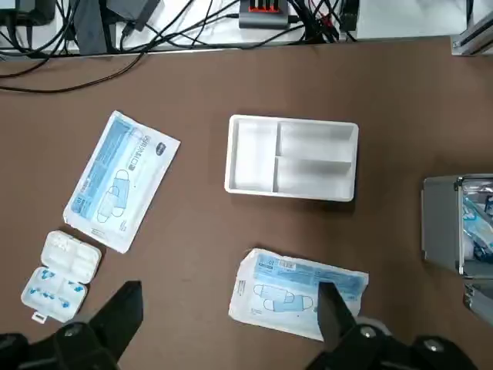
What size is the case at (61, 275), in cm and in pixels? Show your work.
True size ~ 18.0 cm
Opposite edges: (41, 322), (77, 240)
Size in the image = sqrt((77 - 41)**2 + (322 - 240)**2) = 90 px
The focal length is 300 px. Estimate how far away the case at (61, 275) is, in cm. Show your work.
Depth = focal length * true size / size in the image = 300 * 18.0 / 90 = 60.0 cm
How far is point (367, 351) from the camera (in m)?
0.085
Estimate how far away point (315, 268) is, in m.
0.563
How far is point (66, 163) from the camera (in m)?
0.594
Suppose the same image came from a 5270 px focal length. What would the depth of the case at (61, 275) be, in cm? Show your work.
Depth = focal length * true size / size in the image = 5270 * 18.0 / 90 = 1054.0 cm
